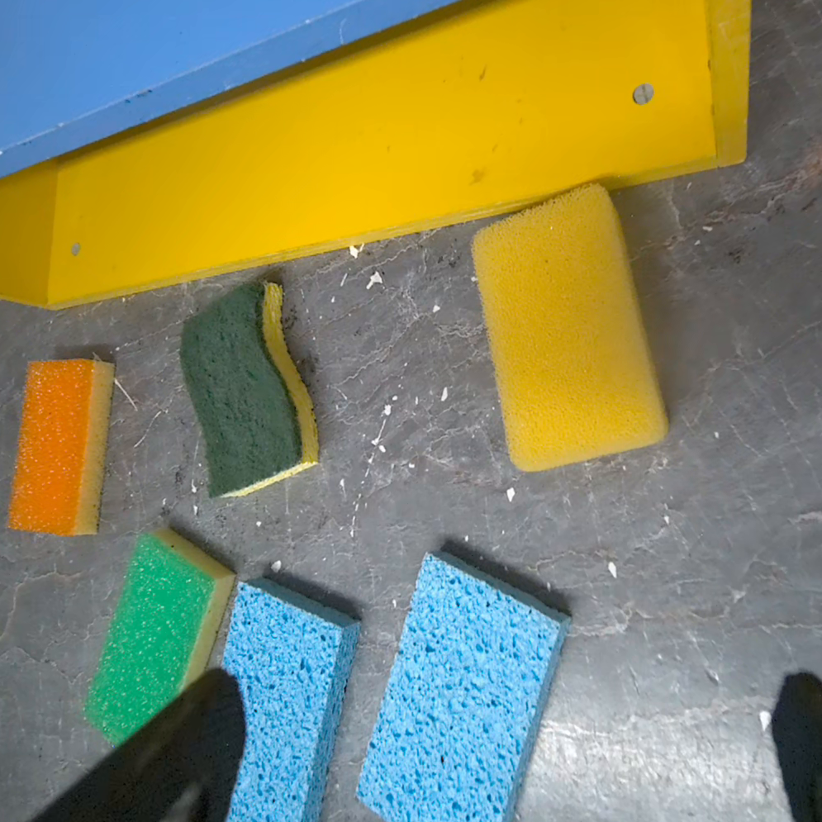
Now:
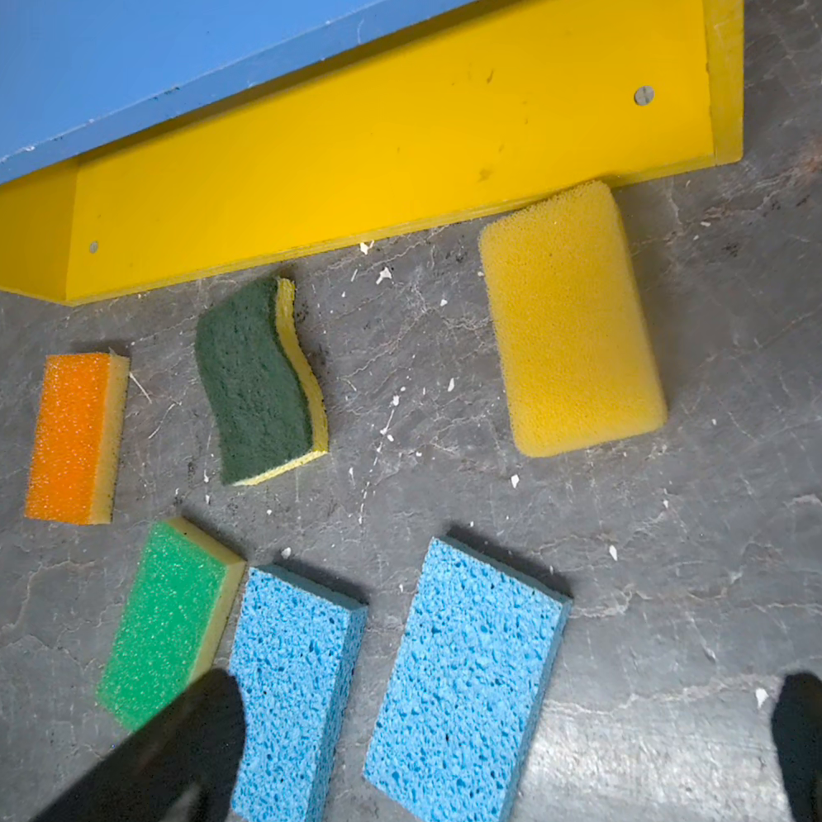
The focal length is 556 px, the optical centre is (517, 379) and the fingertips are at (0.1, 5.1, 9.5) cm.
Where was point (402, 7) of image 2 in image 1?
[387, 5]
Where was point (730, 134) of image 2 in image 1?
[734, 134]
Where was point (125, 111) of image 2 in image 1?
[96, 115]
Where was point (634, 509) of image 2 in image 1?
[634, 524]
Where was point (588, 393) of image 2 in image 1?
[586, 406]
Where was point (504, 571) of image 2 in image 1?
[500, 588]
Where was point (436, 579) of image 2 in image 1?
[430, 596]
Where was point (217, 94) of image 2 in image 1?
[194, 96]
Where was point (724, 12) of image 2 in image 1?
[731, 10]
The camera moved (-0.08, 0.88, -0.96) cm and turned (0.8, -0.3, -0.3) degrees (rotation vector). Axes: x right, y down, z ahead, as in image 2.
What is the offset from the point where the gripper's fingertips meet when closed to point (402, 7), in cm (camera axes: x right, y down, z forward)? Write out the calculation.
In image 1: (387, 5)
Lens distortion: small, but non-square pixels can throw off triangulation
Depth ~ 17.3 cm
Right of the camera ~ -3.6 cm
Down from the camera ~ -10.8 cm
From the fingertips = (right, down, depth) - fingertips = (-3.6, -10.8, 17.3) - (0.1, 5.1, 9.5) = (-3.7, -15.9, 7.8) cm
Between the fingers? no
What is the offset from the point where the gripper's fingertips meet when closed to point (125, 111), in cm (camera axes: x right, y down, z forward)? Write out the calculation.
In image 1: (96, 115)
Lens distortion: small
With the camera's turn undone = (96, 115) rotated by (-0.8, 0.3, 0.3) degrees = (105, 123)
Disparity in x = 105 - 125 = -20 px
Pixels from centre = 105 - 517 = -412 px
Depth = (focal length * move right - pixels from centre * move ahead) / disparity = (556 * (-0.08) - (-412) * (-0.96)) / (-20) = (-44.48 - 395.52) / (-20) = -440 / (-20) = 22.0 cm
Right of the camera ~ -15.5 cm
Down from the camera ~ -9.9 cm
From the fingertips = (right, down, depth) - fingertips = (-15.5, -9.9, 22.0) - (0.1, 5.1, 9.5) = (-15.6, -15.0, 12.5) cm
Between the fingers? no
